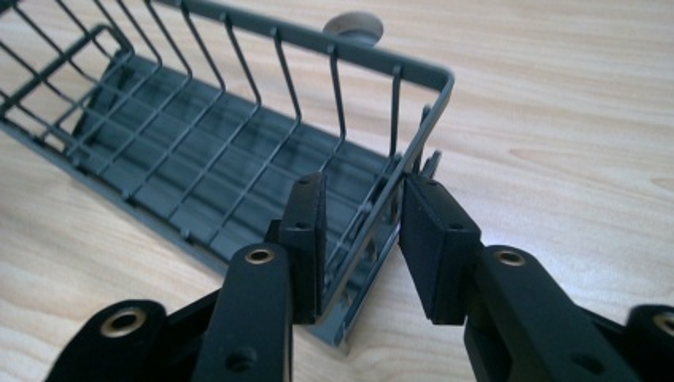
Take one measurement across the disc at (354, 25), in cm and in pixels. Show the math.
Actual size ≈ 4.4 cm
Edges: (332, 19), (381, 32)
Apparent size = √((381 - 332)² + (32 - 19)²) = 51 px
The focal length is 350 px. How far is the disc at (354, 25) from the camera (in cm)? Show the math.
Distance = focal length × actual size / apparent size = 350 × 4.4 / 51 = 30.2 cm
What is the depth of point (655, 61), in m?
0.23
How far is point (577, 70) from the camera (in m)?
0.23
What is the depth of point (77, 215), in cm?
22.9
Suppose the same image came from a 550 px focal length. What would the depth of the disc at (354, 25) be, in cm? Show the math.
Distance = focal length × actual size / apparent size = 550 × 4.4 / 51 = 47.5 cm
